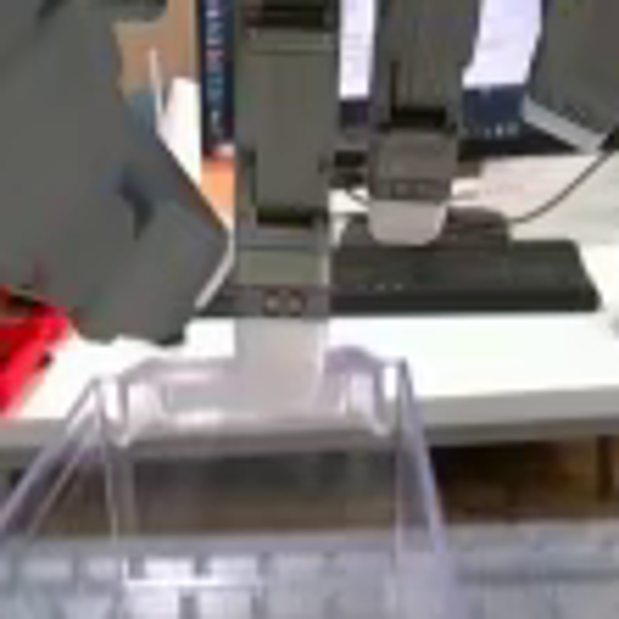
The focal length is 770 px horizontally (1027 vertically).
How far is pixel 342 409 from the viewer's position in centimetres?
24.6

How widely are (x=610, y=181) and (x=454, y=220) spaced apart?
0.33 meters

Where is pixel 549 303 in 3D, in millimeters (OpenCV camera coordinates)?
(218, -4, 712)

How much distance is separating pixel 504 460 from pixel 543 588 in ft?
4.47

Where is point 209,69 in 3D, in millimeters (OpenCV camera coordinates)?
(-126, -226, 943)

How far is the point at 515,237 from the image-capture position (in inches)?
37.29

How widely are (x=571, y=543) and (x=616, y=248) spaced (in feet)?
2.12

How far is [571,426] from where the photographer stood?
0.58 m

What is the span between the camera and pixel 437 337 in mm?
673

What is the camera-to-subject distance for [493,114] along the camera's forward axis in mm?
894

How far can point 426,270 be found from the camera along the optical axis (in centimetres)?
78.9

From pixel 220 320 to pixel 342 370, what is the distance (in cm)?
51.9

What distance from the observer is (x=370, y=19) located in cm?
90.7

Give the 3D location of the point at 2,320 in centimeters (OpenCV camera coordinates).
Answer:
(-29.8, 0.8, 72.6)

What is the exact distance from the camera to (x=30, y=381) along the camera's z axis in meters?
0.64

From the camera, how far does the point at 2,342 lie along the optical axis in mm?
680
